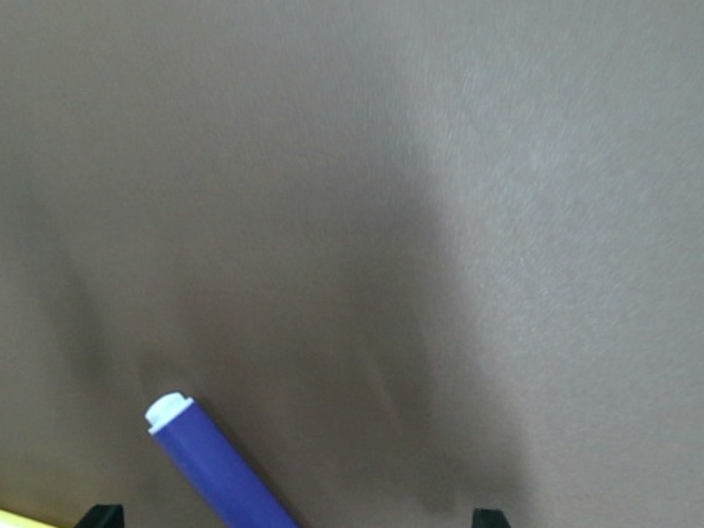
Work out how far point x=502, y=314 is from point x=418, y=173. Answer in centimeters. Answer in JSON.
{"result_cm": 4.5}
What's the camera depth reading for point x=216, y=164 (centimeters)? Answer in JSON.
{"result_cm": 16.6}
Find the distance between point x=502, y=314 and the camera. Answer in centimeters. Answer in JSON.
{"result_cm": 16.4}
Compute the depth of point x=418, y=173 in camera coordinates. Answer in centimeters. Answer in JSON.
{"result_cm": 16.2}
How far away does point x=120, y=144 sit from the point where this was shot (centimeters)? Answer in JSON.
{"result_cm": 16.8}
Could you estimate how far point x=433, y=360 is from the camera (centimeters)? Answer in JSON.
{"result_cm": 16.6}
